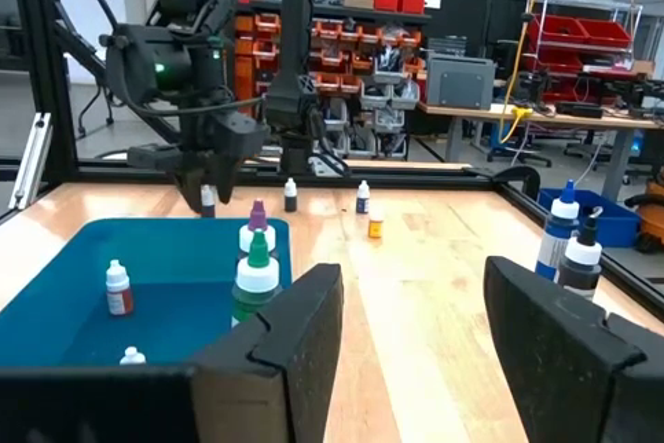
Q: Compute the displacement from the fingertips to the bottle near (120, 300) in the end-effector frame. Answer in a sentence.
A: My fingers reach the bottle near (120, 300) once I move 9.0 inches left, 6.4 inches down and 9.1 inches forward.
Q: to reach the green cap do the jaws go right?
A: no
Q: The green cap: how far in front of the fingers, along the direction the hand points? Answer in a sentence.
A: The green cap lies ahead of the gripper tips, along the gripper axis, by 6.6 inches.
